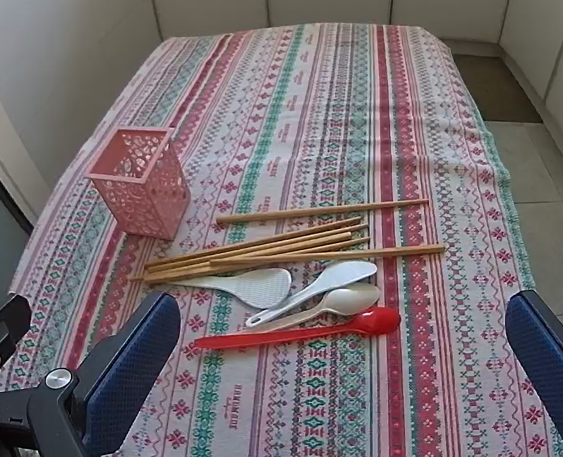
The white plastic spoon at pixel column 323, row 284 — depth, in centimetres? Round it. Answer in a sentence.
The distance between the lens and the white plastic spoon at pixel column 323, row 284 is 37 centimetres.
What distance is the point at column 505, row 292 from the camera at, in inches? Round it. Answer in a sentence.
From the viewpoint of this photo, the point at column 505, row 292 is 13 inches away.
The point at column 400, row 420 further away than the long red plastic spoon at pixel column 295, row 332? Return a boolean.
False
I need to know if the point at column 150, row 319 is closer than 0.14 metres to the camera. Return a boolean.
True
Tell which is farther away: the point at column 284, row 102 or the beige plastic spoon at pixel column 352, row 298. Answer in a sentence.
Of the pair the point at column 284, row 102 and the beige plastic spoon at pixel column 352, row 298, the one farther out is the point at column 284, row 102.
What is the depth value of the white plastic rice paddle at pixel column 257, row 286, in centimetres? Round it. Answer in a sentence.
The white plastic rice paddle at pixel column 257, row 286 lies at roughly 38 centimetres from the camera.
